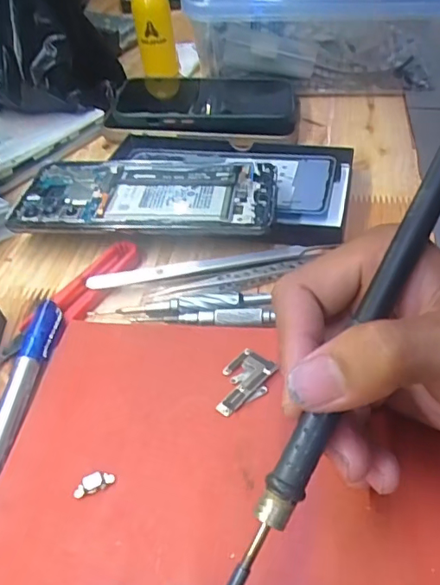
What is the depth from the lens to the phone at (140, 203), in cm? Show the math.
Edge pixels: (19, 198), (276, 203)
True span across the line of sight ≈ 16.6 cm
Apparent span = √((276 - 19)² + (203 - 198)²) = 257 px
Focal length ≈ 500 px
Depth = focal length × true span / apparent span = 500 × 16.6 / 257 = 32.3 cm
